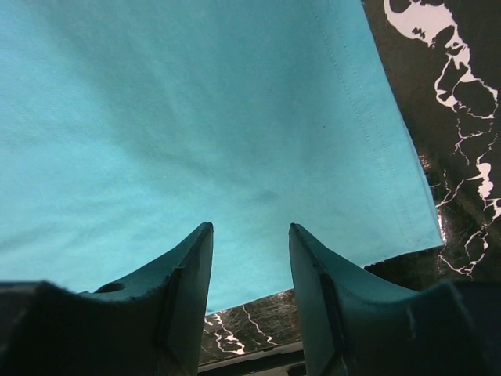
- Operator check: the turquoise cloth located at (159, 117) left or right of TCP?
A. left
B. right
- A
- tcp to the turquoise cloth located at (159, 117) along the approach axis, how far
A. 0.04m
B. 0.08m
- A
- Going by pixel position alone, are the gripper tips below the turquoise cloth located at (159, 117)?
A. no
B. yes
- B
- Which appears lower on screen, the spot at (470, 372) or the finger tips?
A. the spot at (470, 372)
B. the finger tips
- A
